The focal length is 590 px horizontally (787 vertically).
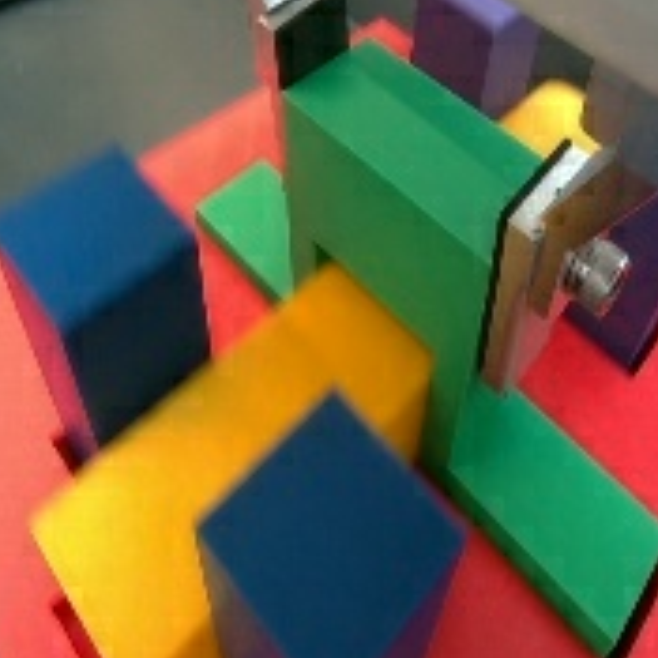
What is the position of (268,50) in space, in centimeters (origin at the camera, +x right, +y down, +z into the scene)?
(-1.3, -4.6, 13.4)

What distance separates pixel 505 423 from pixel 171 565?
0.09 metres

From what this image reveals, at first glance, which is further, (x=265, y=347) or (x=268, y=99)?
(x=268, y=99)

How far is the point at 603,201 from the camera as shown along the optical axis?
0.09 metres

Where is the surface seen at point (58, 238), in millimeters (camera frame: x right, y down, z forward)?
(-52, -13, 118)

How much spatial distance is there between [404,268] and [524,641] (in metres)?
0.07

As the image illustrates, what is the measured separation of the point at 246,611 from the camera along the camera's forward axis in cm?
8.4

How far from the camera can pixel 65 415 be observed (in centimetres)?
14.7

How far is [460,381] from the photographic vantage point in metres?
0.13

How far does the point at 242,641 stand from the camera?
96mm

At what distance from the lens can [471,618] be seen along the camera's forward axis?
13.6 cm

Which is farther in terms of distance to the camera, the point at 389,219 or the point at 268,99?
the point at 268,99

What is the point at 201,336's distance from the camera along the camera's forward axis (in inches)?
5.36

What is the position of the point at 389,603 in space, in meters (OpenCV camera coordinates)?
(0.009, 0.030, 0.082)

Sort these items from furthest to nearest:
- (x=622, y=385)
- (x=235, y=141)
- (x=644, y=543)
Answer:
1. (x=235, y=141)
2. (x=622, y=385)
3. (x=644, y=543)

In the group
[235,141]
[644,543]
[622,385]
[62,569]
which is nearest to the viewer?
[62,569]

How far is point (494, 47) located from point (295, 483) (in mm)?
130

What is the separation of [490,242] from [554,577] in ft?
0.21

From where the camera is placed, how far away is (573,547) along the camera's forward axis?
0.14 m

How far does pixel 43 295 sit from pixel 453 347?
81 mm

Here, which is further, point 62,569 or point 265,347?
point 265,347

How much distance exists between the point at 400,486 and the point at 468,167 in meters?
0.06

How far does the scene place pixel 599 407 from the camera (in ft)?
0.56
